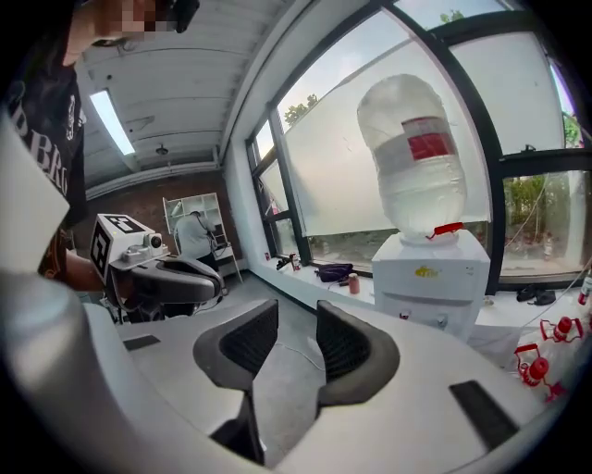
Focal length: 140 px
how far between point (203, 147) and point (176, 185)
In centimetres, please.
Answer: The distance is about 99.4cm.
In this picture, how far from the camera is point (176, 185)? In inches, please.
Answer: 91.8in from the camera.
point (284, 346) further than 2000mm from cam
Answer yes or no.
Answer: No
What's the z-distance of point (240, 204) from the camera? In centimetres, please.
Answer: About 238.7cm.
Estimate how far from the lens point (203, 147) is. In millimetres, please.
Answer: It's 2360mm away.
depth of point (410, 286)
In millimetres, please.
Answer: It's 301mm away.
